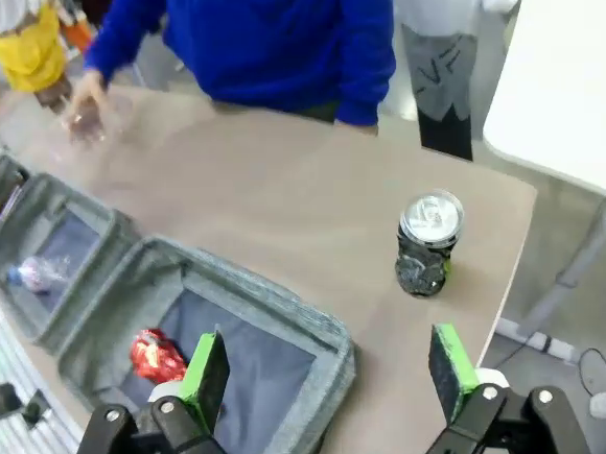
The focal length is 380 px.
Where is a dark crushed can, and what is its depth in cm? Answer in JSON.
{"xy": [428, 245], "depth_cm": 31.2}
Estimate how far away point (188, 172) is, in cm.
60.9
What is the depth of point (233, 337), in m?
0.419
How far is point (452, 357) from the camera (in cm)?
10.9
